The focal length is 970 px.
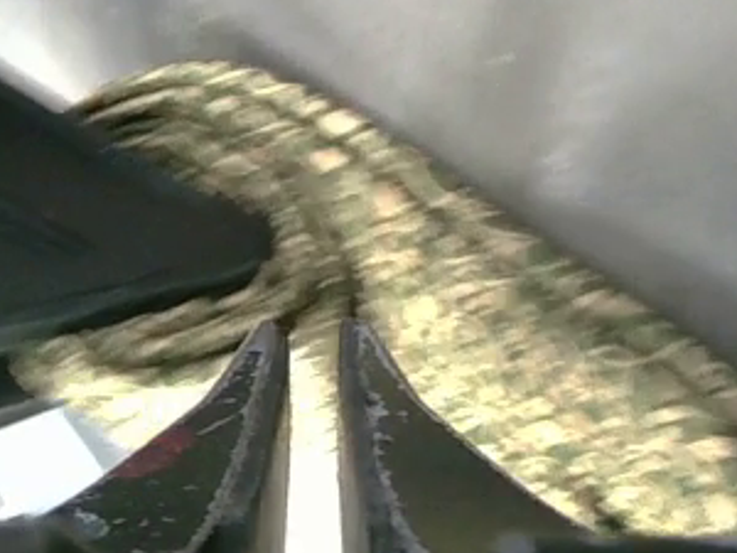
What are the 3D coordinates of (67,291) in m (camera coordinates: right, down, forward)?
(-0.055, 0.003, 0.175)

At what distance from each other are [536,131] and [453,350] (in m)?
0.04

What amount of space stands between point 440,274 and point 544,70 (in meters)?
0.04

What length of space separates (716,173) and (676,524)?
0.05 metres

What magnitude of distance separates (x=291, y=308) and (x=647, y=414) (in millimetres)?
70

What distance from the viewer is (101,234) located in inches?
7.12

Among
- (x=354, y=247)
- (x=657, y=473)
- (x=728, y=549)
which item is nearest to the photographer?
(x=728, y=549)

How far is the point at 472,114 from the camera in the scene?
0.14m

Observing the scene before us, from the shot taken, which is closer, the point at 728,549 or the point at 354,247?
the point at 728,549

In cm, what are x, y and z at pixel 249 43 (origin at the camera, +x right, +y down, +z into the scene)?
(-2.3, -4.5, 18.4)

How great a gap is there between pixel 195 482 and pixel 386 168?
0.280 feet

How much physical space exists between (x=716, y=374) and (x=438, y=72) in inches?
2.29

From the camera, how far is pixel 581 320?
142 mm

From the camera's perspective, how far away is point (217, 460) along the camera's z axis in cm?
9.1

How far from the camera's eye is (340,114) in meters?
0.17

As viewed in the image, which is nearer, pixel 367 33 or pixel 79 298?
pixel 367 33

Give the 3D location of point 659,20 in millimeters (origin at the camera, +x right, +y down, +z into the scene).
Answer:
(34, -30, 110)

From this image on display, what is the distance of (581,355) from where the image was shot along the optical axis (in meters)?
0.14

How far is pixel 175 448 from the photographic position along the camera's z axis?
9.4 centimetres

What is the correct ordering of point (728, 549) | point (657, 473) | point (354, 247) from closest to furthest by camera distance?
point (728, 549)
point (657, 473)
point (354, 247)

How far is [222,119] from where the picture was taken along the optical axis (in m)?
0.18

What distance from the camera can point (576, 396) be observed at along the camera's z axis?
0.14 m

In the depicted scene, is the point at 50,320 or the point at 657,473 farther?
the point at 50,320
